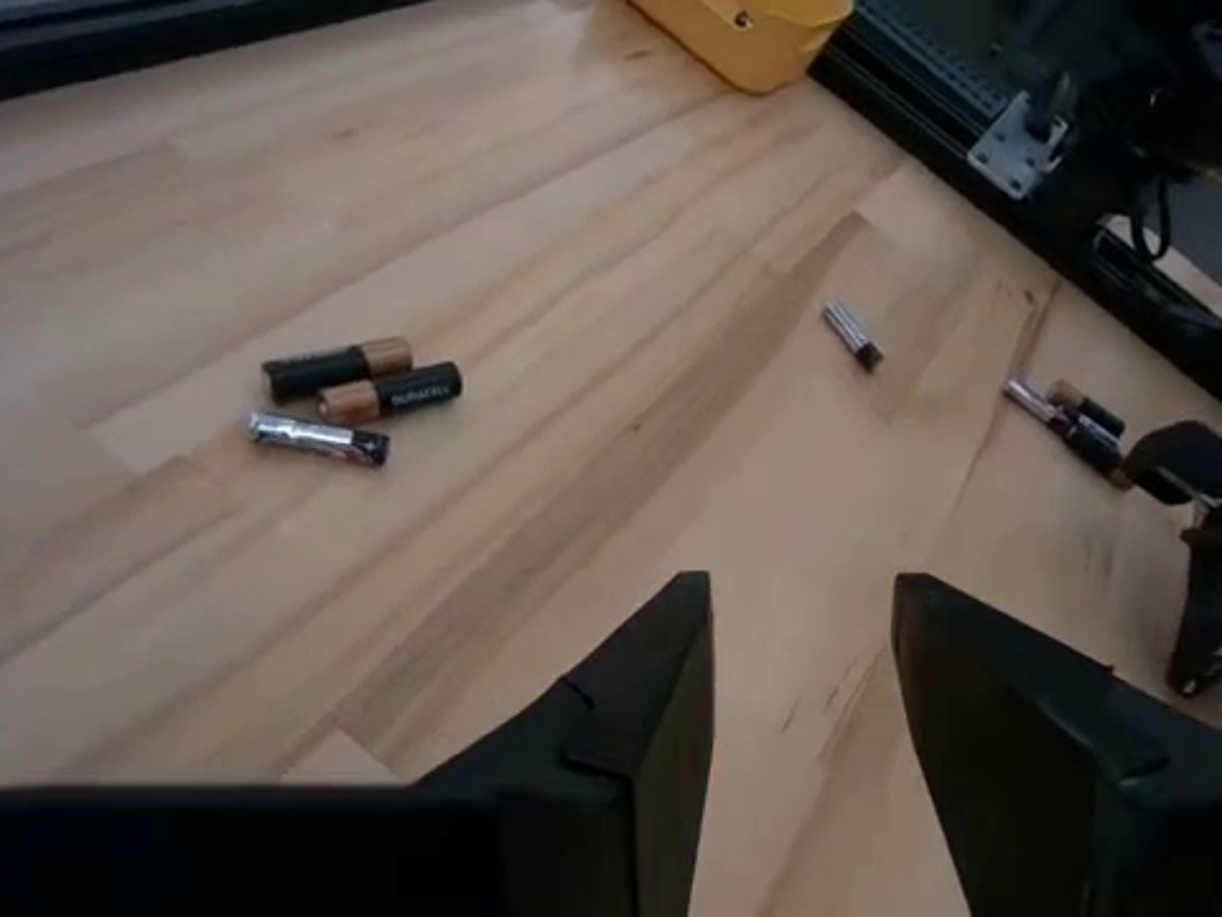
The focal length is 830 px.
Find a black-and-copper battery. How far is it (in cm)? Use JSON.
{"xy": [301, 373], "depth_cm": 27.6}
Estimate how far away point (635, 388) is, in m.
0.355
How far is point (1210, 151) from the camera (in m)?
0.503
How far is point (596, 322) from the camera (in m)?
0.366
